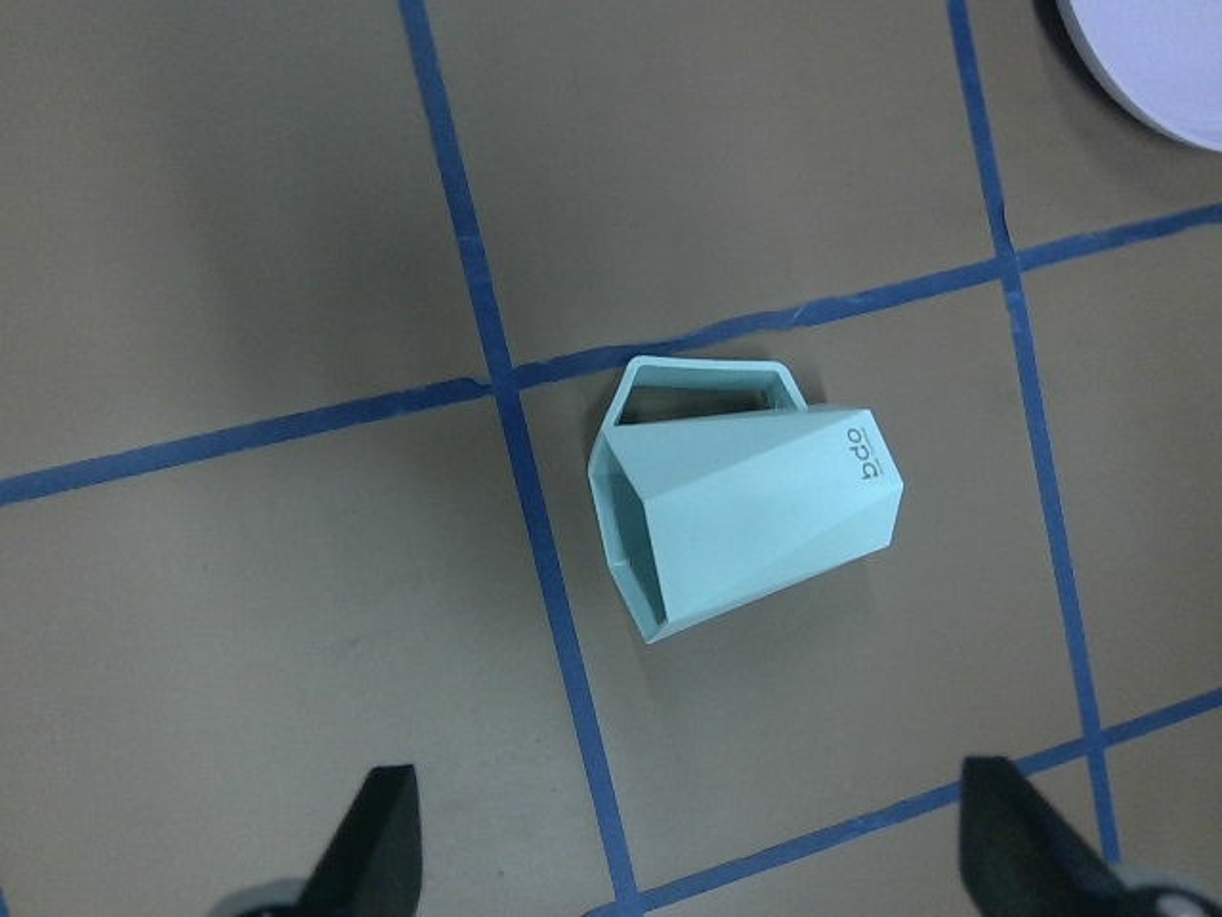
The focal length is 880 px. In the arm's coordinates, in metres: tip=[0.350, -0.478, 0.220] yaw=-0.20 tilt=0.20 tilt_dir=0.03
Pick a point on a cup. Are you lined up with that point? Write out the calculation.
Cup: pixel (747, 524)
Going straight down, the gripper lands at: (543, 566)
Offset right in the picture ≈ 0.065 m
Offset up in the picture ≈ 0.025 m
Picture right, in the arm's axes = (cos(yaw), sin(yaw)) = (cos(-0.20), sin(-0.20)) = (0.980, -0.199)
Picture up, in the arm's axes = (-sin(yaw), cos(yaw)) = (0.199, 0.980)
Move = offset right × picture right + offset up × picture up = 0.065 × (0.980, -0.199) + 0.025 × (0.199, 0.980) = (0.069, 0.012) m
Target = tip + move = (0.350, -0.478) + (0.069, 0.012) = (0.419, -0.466) m
Length of the move = √(0.069² + 0.012²) = 0.070 m
Lined up (within 0.02 m)? 0.070 ≥ 0.02, so no
